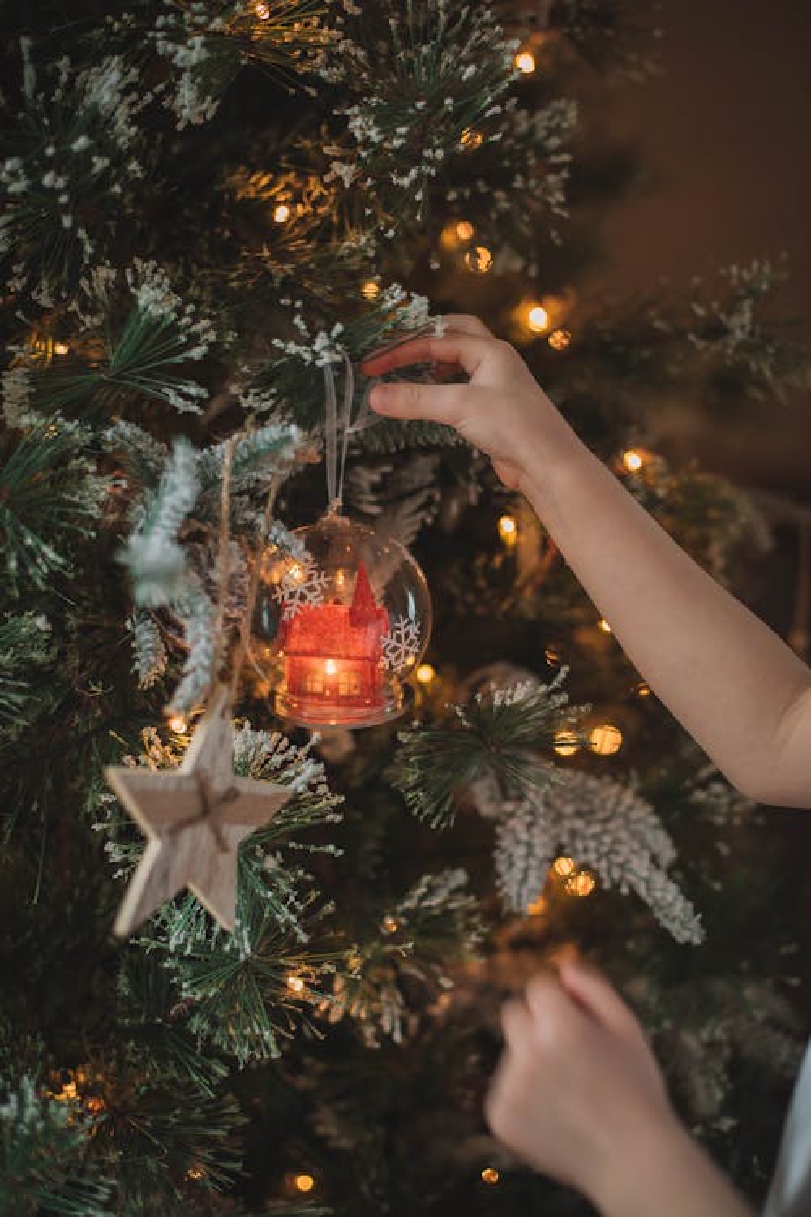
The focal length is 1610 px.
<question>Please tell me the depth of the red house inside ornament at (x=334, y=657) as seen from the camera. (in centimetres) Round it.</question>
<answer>68</answer>
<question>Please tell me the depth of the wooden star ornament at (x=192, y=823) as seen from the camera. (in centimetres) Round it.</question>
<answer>60</answer>
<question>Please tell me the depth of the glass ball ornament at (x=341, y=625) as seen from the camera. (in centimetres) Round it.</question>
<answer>69</answer>
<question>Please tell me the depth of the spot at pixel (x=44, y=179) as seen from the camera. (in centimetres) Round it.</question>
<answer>62</answer>
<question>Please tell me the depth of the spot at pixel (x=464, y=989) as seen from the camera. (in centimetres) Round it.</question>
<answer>98</answer>
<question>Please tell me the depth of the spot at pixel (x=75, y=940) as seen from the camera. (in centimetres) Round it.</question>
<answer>77</answer>
